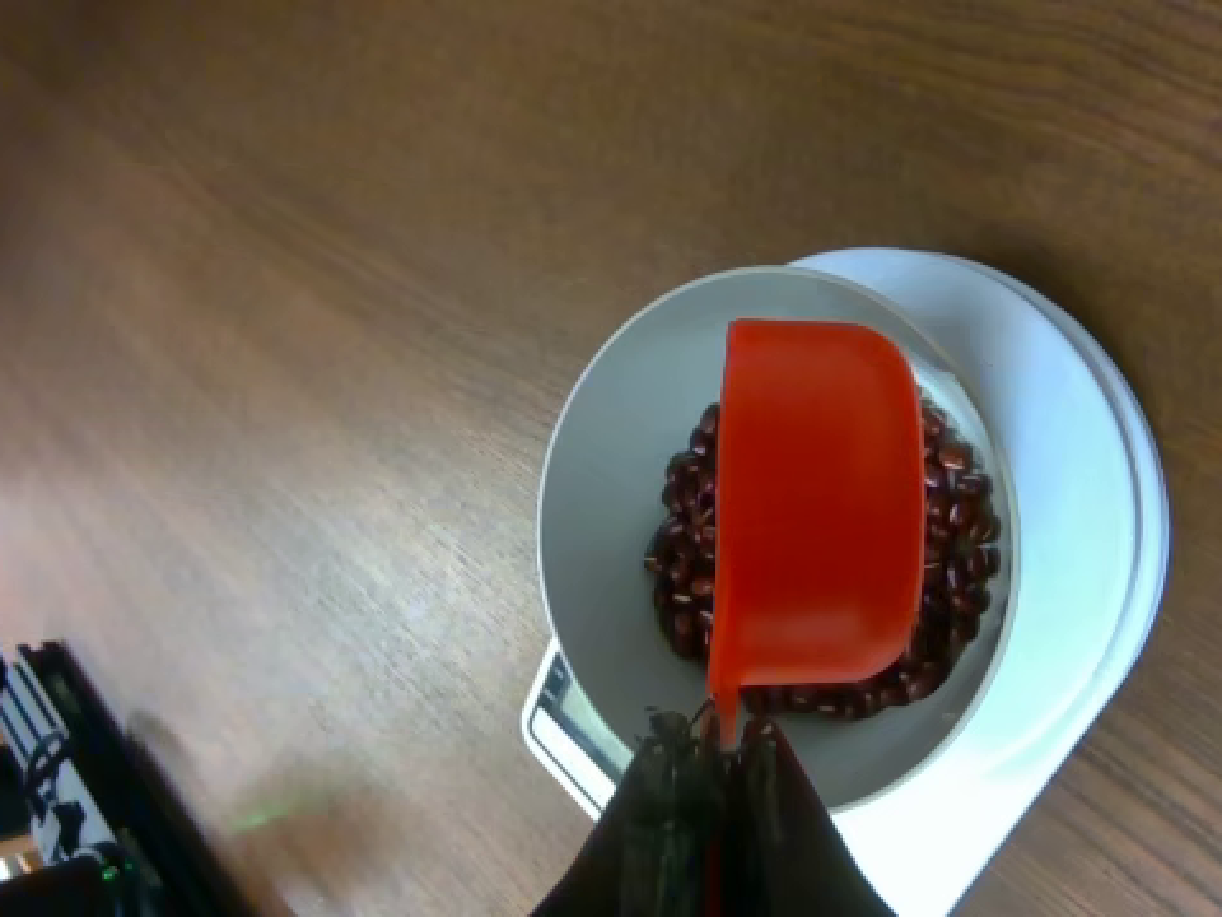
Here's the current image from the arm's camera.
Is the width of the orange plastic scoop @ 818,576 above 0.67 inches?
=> Yes
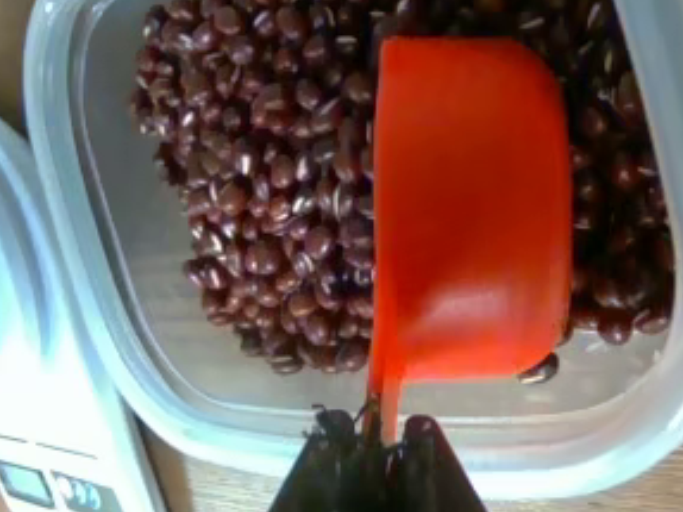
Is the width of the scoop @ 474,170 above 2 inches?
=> No
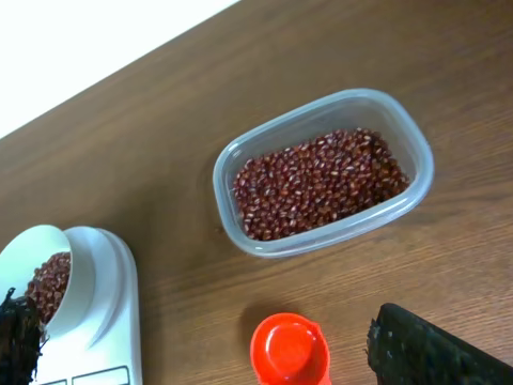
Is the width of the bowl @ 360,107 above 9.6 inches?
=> No
